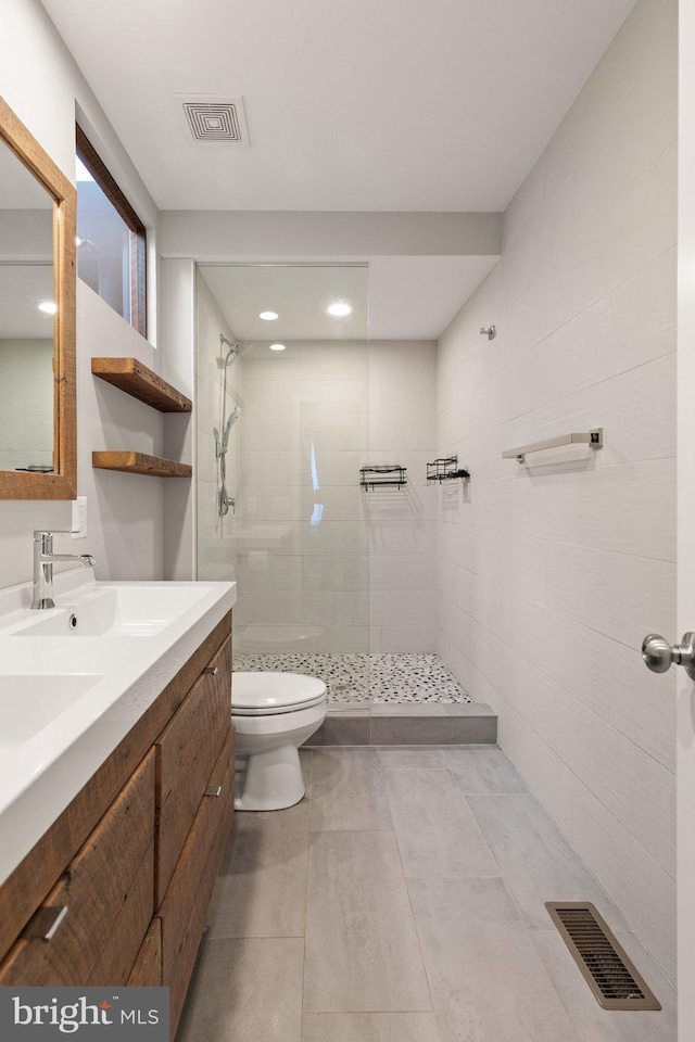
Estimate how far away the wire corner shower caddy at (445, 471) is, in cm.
400.0
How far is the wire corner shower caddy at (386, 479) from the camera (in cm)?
437.5
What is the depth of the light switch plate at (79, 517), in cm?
196.4
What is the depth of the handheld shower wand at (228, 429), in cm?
299.0
